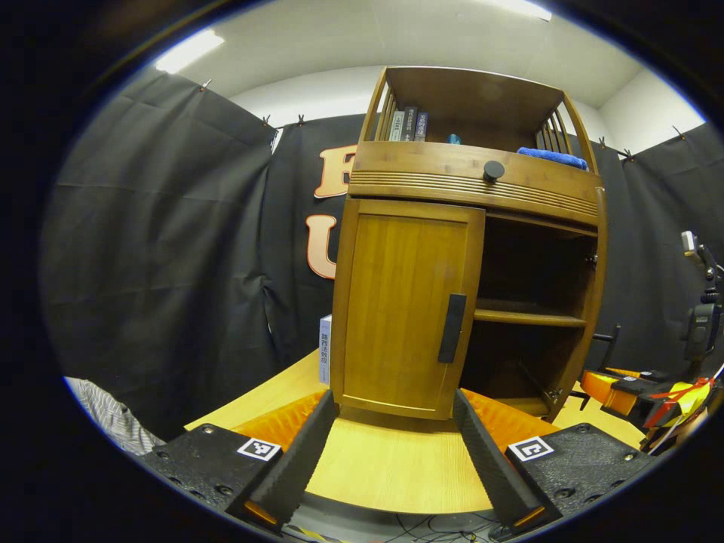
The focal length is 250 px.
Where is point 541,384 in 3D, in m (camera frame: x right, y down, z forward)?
(0.492, 0.367, 0.470)

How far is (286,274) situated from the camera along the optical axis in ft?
3.899

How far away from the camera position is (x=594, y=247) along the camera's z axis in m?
0.323

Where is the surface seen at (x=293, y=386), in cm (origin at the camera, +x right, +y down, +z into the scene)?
(-23.2, 41.3, 67.5)

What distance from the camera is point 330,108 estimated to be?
3.619 ft

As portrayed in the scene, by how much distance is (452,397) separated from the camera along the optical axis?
1.385ft

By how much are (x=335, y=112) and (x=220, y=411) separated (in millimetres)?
1574

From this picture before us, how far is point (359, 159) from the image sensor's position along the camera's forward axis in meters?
0.469

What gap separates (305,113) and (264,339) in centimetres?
147.5

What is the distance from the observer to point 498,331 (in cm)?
73.8

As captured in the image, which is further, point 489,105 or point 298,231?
point 298,231

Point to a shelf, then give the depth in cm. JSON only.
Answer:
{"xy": [530, 317], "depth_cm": 40.4}

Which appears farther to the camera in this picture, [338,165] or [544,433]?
[338,165]

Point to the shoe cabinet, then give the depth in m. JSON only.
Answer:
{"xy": [443, 181], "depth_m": 0.415}

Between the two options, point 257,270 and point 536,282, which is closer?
point 536,282

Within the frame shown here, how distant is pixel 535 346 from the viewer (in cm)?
58.9

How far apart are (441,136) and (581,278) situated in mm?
737

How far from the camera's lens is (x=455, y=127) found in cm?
72.9

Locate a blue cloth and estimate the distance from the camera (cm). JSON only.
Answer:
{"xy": [551, 157], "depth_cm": 35.0}

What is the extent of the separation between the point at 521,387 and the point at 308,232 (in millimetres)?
1117
